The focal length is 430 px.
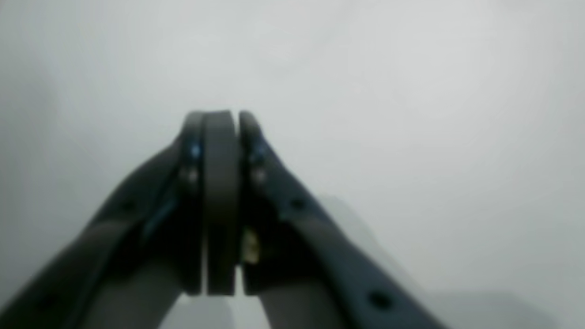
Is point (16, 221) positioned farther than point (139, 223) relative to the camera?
Yes

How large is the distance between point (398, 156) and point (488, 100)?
4.2 centimetres

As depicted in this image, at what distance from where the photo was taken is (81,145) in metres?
0.21

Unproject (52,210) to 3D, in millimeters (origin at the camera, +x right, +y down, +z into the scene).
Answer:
(-128, 25, 211)

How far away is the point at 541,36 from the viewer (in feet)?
0.62

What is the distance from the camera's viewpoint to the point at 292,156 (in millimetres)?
199

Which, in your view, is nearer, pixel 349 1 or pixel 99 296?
pixel 99 296

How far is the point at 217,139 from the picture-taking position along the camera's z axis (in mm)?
100

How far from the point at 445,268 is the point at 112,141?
0.539 ft

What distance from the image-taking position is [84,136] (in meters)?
0.21

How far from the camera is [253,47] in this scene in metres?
0.20

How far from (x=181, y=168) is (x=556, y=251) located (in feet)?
0.53

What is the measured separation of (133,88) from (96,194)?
0.06 meters

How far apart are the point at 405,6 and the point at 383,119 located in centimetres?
4.9

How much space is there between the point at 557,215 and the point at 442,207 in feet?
0.14

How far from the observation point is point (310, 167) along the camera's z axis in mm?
199

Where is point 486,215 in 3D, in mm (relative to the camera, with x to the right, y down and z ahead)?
(77, 21, 191)

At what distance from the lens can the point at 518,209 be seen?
0.19 metres

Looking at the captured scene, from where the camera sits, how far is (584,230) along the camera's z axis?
18.8 cm

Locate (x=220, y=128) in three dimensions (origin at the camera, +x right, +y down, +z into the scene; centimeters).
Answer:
(-1.8, -0.9, 10.5)
